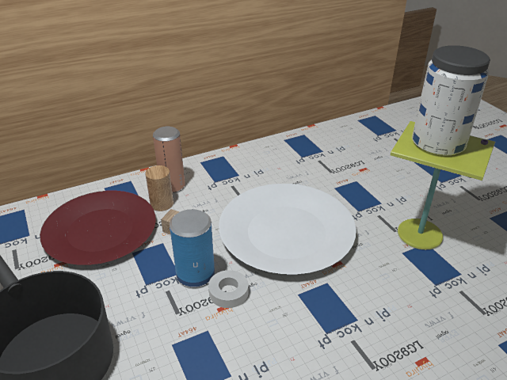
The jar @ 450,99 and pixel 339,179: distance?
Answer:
379mm
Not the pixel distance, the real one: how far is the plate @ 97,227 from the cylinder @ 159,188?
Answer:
139mm
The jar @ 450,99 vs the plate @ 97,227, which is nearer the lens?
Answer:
The jar
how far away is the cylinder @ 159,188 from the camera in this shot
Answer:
958mm
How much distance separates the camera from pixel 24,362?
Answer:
716mm
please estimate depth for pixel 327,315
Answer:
788mm
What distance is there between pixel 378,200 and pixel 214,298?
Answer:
418mm
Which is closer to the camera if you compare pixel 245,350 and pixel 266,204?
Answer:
Pixel 245,350
